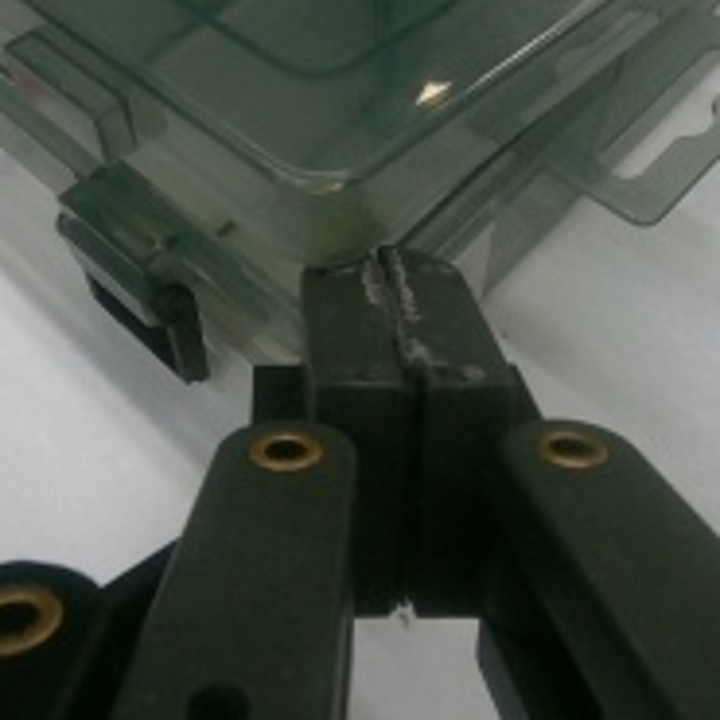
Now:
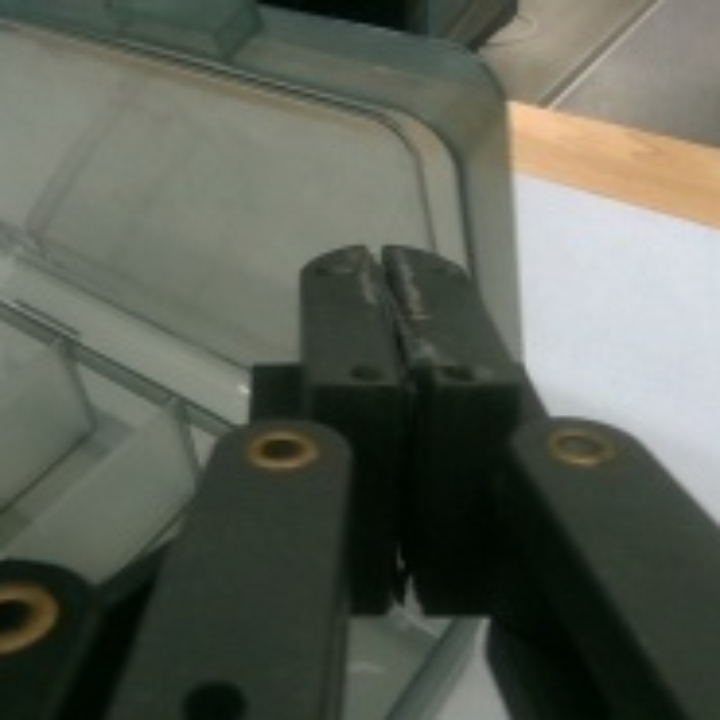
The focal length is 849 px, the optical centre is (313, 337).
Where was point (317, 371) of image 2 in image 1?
on the gripper
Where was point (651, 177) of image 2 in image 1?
out of view
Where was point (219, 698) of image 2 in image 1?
on the gripper
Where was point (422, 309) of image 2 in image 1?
on the gripper
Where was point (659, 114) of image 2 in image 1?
out of view
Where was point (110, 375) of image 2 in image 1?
out of view
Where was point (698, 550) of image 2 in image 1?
on the gripper
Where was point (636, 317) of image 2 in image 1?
out of view
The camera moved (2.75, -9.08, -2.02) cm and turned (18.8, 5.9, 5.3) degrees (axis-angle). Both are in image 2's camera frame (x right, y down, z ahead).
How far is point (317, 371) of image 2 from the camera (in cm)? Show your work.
Same point in image 1: it moves with the camera, so can't triangulate
Depth by eye ≈ 8.5 cm
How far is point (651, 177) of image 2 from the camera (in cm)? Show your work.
Same point in image 1: out of view, so can't triangulate
Depth by eye ≈ 41.5 cm
